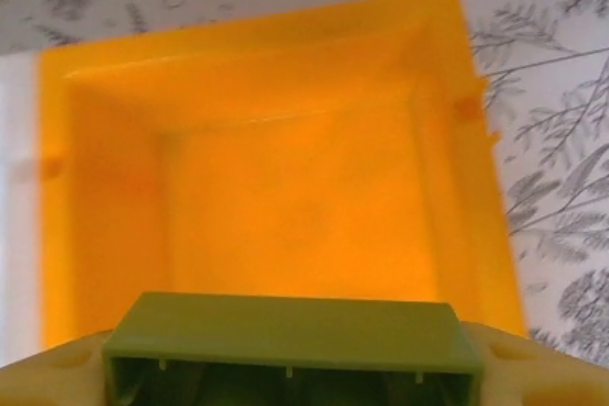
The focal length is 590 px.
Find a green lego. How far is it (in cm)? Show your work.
Position in the image: (246, 396)
Edges: (108, 396), (477, 396)
Size in pixels = 477 - 108 = 369 px
Physical size ≈ 4.5 cm
Depth = focal length × physical size / size in pixels = 590 × 4.5 / 369 = 7.2 cm
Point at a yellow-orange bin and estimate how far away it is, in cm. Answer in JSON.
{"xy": [299, 153], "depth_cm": 22.9}
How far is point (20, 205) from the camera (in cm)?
24.5
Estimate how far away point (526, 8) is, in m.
0.229
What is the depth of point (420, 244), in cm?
21.7
